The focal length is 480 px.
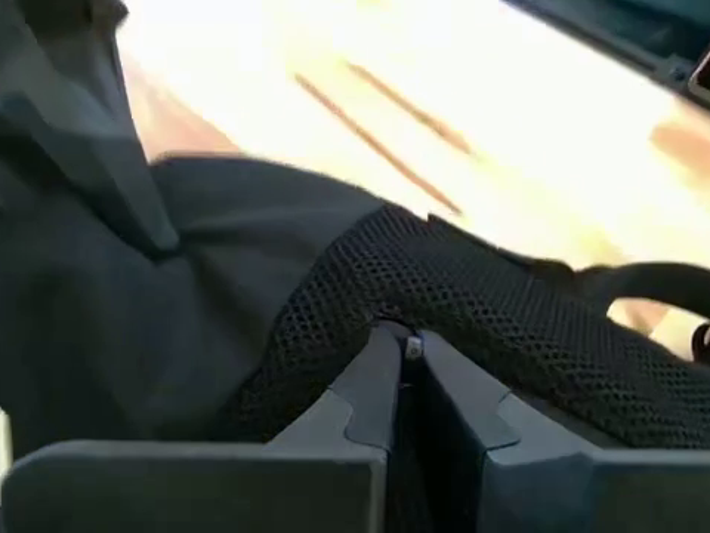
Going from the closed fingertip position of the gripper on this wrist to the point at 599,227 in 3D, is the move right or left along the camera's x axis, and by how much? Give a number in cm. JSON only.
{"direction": "right", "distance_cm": 10.9}

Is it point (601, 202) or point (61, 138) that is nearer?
point (61, 138)

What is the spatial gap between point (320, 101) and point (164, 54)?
11.7 centimetres

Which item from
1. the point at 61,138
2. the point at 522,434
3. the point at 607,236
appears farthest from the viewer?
the point at 607,236

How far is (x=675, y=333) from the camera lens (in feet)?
0.669

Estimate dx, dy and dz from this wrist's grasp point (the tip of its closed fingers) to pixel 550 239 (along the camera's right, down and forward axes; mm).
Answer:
(84, -33, 123)

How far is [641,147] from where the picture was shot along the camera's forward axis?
0.251 meters

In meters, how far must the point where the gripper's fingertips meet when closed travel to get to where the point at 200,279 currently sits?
0.069

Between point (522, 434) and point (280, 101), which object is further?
point (280, 101)

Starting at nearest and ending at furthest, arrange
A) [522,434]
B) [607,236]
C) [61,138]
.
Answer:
1. [522,434]
2. [61,138]
3. [607,236]

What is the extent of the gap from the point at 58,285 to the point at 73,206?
0.025 metres

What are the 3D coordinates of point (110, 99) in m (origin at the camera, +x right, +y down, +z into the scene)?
(-0.073, -0.050, 0.144)

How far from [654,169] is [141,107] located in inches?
11.65

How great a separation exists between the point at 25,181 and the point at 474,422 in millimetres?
139

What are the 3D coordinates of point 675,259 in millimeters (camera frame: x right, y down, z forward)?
(150, -3, 221)

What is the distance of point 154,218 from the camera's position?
14.6 cm

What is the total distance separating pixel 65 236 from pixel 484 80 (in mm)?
236

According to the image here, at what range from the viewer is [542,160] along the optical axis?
0.253 metres

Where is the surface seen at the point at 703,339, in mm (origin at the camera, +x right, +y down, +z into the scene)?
(143, 30, 192)

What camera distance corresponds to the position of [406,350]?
9.2 centimetres

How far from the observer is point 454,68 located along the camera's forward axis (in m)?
0.288

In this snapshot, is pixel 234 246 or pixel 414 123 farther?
pixel 414 123

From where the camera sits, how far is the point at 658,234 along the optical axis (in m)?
0.228

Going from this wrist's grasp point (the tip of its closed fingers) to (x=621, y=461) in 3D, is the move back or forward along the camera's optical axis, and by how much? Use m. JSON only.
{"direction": "back", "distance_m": 0.075}

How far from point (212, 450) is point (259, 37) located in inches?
12.96

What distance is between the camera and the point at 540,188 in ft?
0.805

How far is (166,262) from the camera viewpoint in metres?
0.147
